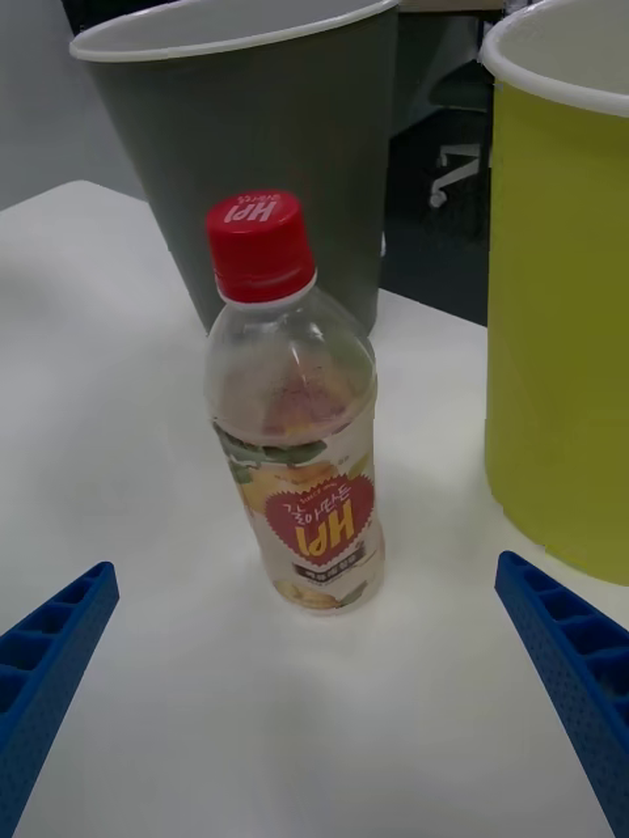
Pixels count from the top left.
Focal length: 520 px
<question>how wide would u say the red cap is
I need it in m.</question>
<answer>0.028</answer>
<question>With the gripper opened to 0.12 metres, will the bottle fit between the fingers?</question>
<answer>Yes.</answer>
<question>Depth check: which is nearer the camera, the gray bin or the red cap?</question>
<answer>red cap</answer>
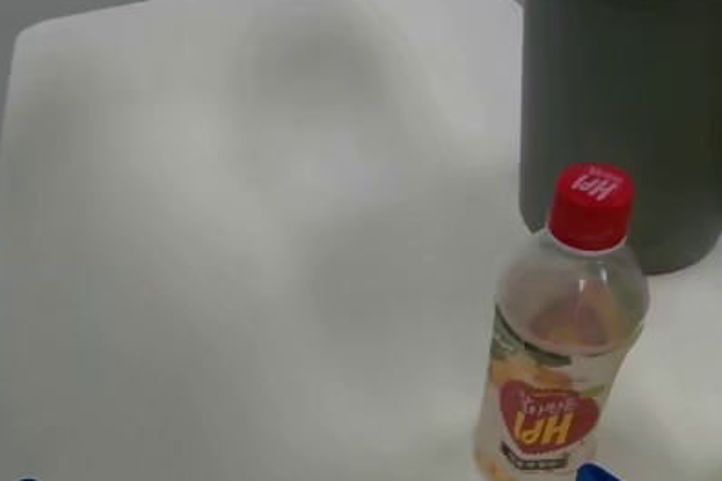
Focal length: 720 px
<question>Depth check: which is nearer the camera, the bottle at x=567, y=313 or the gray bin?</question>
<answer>bottle</answer>
